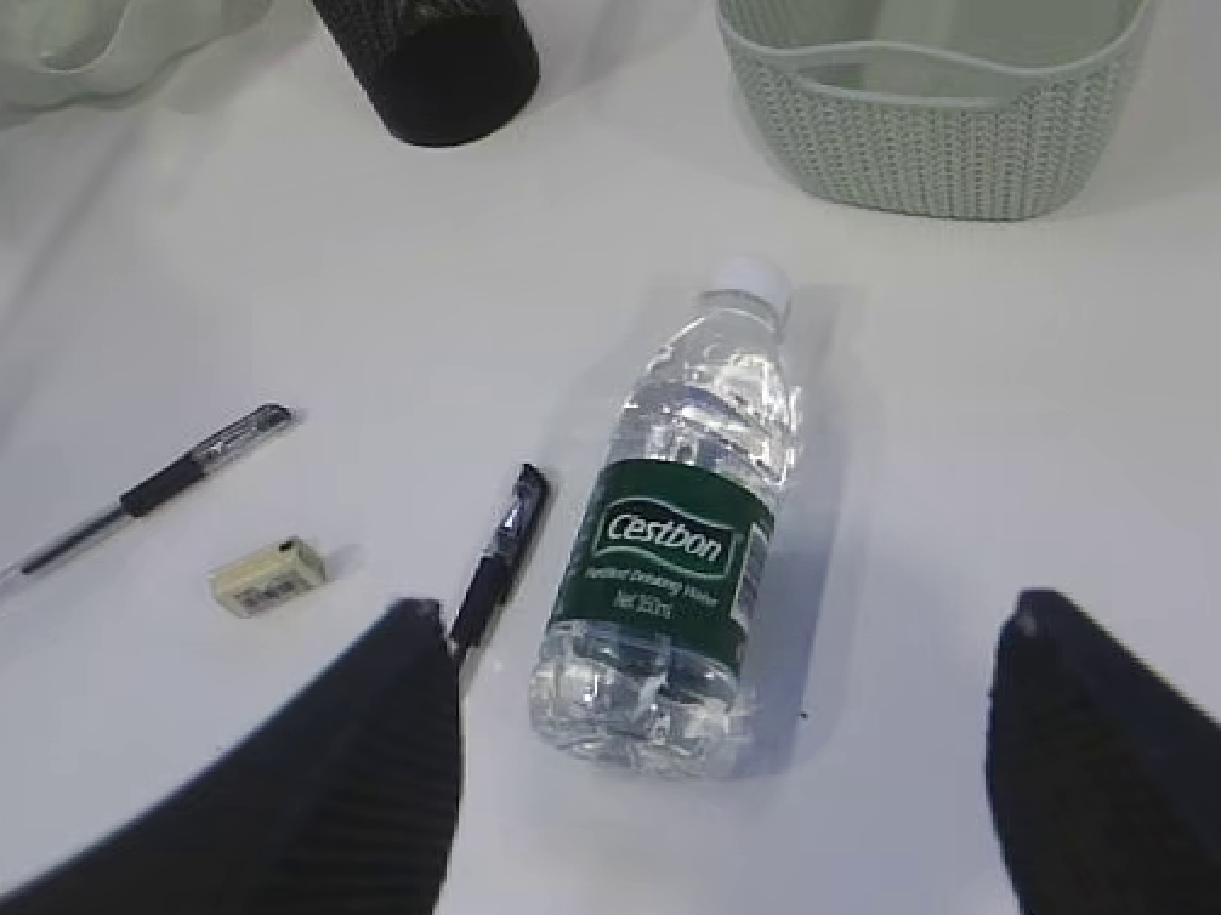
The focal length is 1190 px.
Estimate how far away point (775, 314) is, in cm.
42.0
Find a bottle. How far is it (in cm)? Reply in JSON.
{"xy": [634, 685], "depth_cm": 33.6}
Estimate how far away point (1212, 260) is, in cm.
43.5
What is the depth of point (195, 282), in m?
0.526
